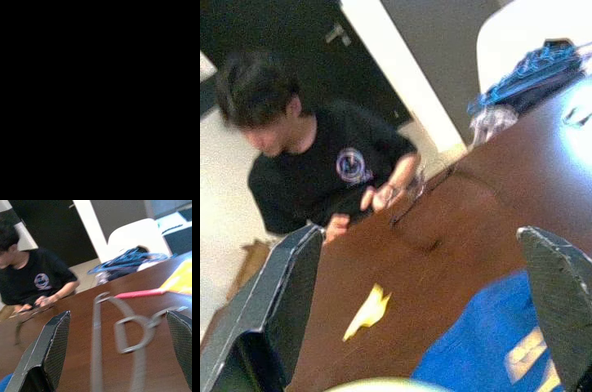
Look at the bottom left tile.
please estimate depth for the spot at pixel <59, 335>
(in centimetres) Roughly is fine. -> approximately 9 cm
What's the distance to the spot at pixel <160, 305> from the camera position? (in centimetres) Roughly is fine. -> approximately 35 cm
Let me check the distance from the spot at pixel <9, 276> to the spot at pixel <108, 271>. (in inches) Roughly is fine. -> approximately 23 in
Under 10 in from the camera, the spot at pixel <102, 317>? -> no
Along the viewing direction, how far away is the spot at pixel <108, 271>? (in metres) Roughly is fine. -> approximately 0.75 m
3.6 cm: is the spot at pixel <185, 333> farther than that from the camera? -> yes
